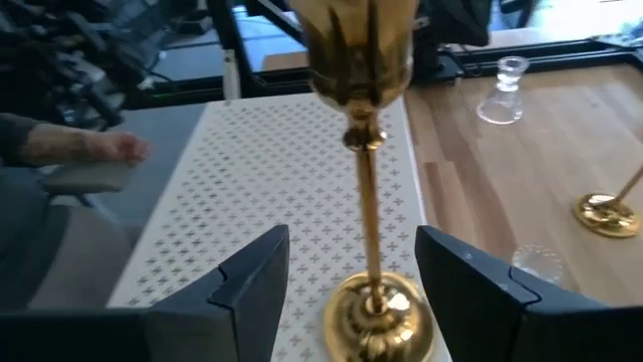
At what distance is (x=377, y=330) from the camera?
183 millimetres

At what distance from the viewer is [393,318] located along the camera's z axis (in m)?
0.186

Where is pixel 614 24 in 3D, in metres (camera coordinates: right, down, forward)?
(0.586, -0.323, 0.663)

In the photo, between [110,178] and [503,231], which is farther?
[110,178]

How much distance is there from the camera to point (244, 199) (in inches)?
11.29

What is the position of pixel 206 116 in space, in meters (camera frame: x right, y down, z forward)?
(-0.142, -0.078, 0.382)

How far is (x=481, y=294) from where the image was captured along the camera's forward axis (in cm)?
7.0

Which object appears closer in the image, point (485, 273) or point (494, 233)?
point (485, 273)

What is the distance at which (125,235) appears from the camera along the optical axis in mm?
693

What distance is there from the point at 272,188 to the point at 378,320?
15.0cm

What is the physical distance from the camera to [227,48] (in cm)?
60.6

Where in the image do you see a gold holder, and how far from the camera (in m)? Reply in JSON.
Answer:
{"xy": [371, 201], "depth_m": 0.112}

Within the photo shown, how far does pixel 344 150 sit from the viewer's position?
312 mm

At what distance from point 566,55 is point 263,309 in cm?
76.6

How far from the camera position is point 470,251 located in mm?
84

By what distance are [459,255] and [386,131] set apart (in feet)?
0.830

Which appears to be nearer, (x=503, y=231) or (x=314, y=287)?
(x=314, y=287)

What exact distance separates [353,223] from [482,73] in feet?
1.746
